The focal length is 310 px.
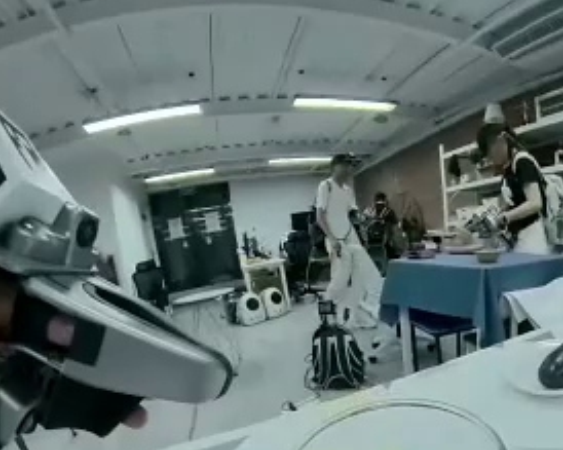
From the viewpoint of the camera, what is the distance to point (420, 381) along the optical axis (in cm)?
32.6

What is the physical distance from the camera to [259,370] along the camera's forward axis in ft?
7.824

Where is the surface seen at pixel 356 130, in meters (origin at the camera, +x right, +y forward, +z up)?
(1.282, 5.918, 1.781)

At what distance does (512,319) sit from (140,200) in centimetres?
685.4

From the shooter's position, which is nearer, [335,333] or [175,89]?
[335,333]

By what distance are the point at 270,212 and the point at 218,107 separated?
2.657 m

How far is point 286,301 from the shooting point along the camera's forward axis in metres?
4.352

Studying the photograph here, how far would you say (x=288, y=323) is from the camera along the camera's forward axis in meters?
3.688

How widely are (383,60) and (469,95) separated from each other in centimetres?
141.0

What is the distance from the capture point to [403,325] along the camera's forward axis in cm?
162.0

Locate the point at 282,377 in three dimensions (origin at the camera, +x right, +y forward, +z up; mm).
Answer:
(-47, 2171, -1088)

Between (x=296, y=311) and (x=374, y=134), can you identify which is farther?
(x=374, y=134)

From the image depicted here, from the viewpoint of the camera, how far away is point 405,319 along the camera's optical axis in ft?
5.277

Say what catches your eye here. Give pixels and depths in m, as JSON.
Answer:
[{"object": "small white dish", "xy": [531, 377], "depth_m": 0.248}]

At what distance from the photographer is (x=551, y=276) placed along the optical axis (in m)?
0.996

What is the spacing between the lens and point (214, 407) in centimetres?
190.9

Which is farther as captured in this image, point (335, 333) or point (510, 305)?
point (335, 333)

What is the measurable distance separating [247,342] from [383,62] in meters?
3.369
